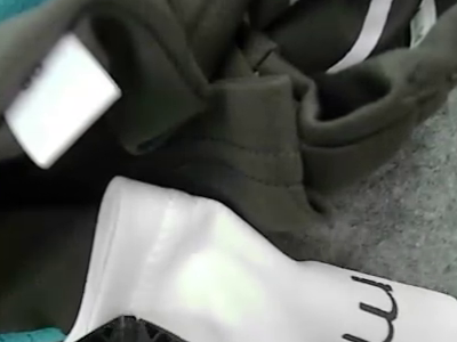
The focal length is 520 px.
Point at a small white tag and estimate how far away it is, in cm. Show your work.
Location: (72, 89)
Edge pixels: (18, 140), (97, 61)
Span in pixels = sqrt((97 - 18)^2 + (140 - 61)^2) = 112 px
Actual span: about 1.6 cm
Distance from the camera = focal length * actual span / span in pixels = 520 * 1.6 / 112 = 7.4 cm
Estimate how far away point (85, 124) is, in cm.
7.1
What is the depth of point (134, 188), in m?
0.120
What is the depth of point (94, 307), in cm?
12.6
